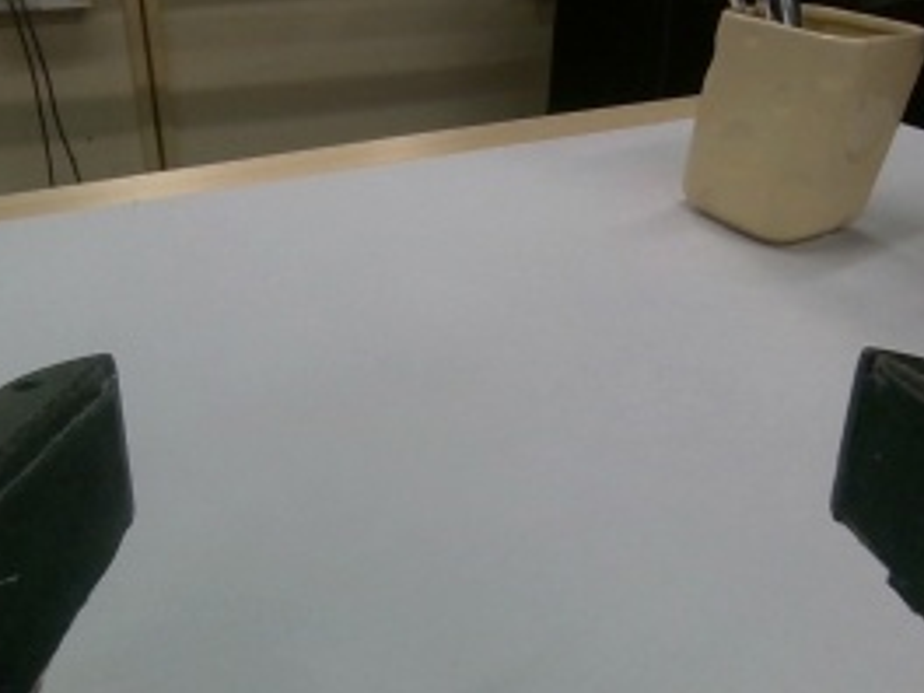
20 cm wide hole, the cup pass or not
yes
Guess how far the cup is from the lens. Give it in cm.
about 37.0 cm
